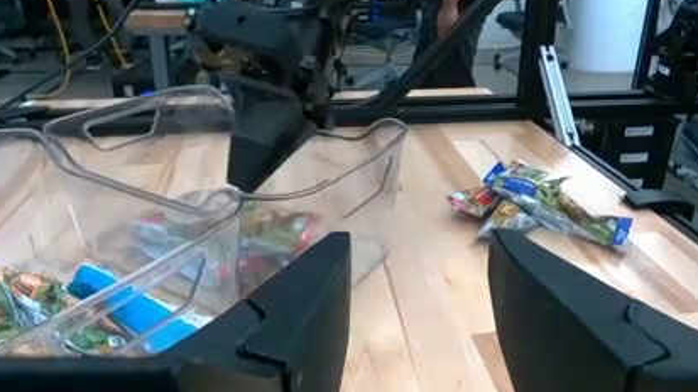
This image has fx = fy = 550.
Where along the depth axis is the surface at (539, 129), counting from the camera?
29.4 inches
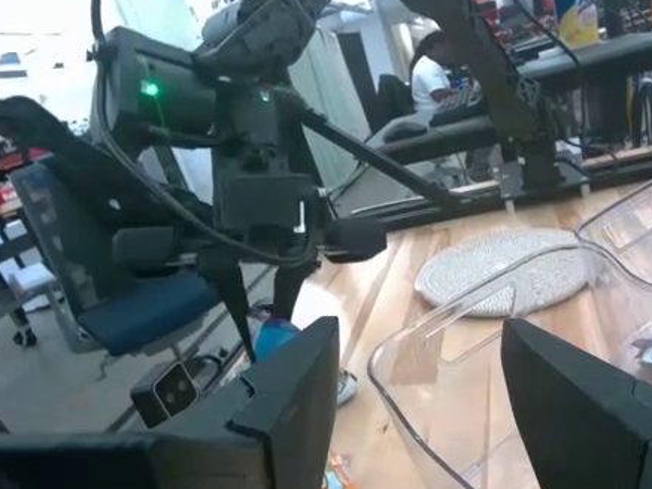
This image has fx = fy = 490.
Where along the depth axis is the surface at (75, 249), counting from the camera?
76.6 inches
